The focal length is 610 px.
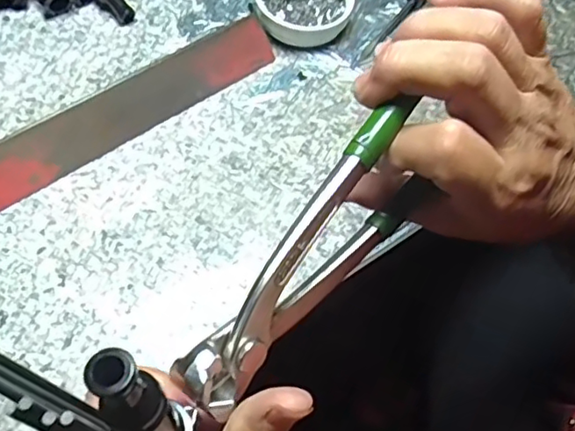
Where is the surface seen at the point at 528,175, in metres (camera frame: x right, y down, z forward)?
(0.091, -0.015, 0.233)

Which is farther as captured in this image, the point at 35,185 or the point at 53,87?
the point at 53,87

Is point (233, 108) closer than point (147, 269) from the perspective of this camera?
No

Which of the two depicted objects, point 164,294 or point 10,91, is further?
point 10,91

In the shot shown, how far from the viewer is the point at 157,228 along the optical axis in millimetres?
374

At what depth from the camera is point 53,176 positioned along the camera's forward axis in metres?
0.39

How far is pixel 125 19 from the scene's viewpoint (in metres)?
0.47

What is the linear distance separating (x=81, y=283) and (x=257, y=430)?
0.614 ft

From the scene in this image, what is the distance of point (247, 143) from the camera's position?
0.42 meters

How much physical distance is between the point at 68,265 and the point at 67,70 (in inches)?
6.29

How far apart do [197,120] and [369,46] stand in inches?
5.82

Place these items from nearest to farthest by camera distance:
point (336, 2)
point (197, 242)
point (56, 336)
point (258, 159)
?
point (56, 336), point (197, 242), point (258, 159), point (336, 2)

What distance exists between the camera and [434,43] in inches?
8.49

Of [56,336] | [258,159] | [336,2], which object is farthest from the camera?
[336,2]

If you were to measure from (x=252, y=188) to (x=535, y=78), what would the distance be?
20.0 centimetres

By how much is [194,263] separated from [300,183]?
3.55 inches

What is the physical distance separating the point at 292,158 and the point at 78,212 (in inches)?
5.60

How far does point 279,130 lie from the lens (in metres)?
0.43

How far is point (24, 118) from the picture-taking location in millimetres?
416

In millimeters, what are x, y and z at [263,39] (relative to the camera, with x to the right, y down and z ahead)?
(-18, -129, 458)

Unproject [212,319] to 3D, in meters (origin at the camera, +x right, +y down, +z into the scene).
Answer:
(-0.043, 0.059, 0.338)

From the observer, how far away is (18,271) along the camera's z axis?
0.35 m

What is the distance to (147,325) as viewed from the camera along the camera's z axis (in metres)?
0.34
